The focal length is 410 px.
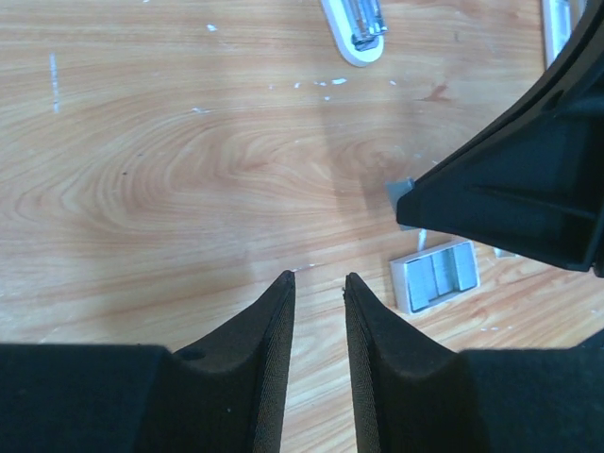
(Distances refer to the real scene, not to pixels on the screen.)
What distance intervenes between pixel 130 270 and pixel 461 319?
195 mm

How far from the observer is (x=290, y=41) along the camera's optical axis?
0.682 ft

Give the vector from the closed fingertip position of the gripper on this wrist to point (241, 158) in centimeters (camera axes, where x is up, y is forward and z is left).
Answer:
(5.2, 4.4, 3.4)

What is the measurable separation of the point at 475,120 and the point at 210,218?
0.630 ft

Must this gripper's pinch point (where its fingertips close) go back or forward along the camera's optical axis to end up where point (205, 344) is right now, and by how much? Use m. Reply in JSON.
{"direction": "back", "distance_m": 0.065}

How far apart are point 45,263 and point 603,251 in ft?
0.675

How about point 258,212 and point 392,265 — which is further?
point 392,265

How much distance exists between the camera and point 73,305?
0.158 metres

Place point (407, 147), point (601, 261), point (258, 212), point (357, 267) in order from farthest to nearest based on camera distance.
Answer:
1. point (407, 147)
2. point (357, 267)
3. point (258, 212)
4. point (601, 261)

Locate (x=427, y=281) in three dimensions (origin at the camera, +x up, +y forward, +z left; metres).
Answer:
(-0.031, 0.228, -0.071)

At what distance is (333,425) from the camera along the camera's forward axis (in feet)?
0.680

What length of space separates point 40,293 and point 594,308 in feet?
1.267

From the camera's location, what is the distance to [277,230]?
0.654ft

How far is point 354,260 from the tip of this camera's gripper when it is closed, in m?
0.073

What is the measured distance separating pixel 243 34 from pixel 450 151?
14.5cm

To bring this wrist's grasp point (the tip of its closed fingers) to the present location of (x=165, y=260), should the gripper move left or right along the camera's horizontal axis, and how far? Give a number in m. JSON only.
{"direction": "left", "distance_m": 0.064}

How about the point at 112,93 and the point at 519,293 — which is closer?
the point at 112,93

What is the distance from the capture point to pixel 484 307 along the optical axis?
0.264 meters

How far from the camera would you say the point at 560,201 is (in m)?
0.149

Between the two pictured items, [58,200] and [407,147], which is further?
[407,147]

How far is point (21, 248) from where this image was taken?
0.498 ft

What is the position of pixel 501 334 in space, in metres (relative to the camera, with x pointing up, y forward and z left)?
(-0.074, 0.271, -0.137)

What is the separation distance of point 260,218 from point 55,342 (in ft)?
0.312

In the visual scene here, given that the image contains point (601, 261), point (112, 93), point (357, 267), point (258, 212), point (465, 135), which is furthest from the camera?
point (465, 135)

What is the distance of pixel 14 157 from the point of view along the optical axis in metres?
0.152

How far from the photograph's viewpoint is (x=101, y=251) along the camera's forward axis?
0.537 feet

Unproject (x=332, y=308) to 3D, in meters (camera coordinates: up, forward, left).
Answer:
(-0.042, 0.211, -0.016)
